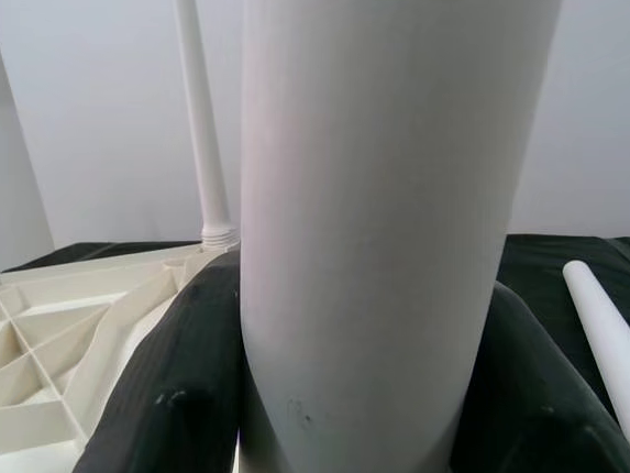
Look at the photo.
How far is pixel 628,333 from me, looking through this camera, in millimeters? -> 346
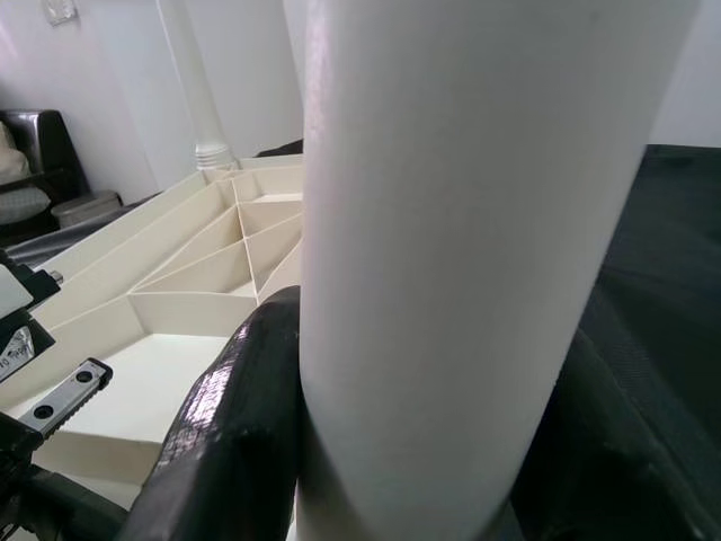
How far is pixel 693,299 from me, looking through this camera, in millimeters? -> 286
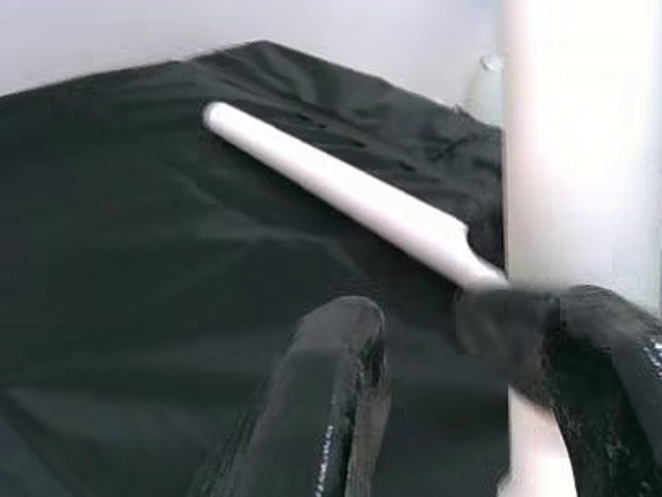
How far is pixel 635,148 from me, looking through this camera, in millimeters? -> 119
